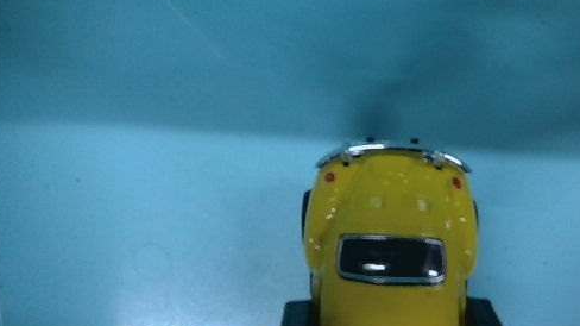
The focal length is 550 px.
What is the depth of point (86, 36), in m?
0.186
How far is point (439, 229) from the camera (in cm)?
13.8
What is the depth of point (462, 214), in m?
0.146
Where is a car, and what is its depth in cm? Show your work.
Pixel: (389, 213)
Edges: (310, 279), (466, 279)
Size in pixels = 466 − 310 = 156 px
Real size ≈ 4.1 cm
Distance from the camera = focal length × real size ÷ size in pixels = 550 × 4.1 ÷ 156 = 14.5 cm
